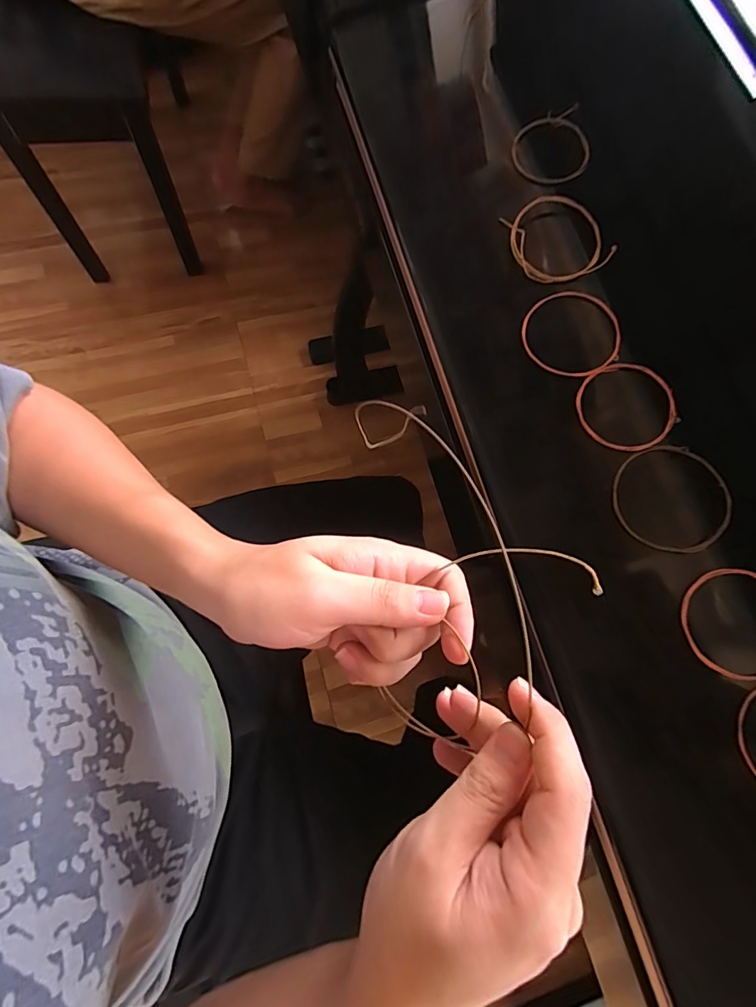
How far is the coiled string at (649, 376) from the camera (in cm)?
34.2
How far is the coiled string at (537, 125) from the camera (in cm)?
40.9
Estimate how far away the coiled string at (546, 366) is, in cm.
36.1
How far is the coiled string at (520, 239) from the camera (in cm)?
38.2
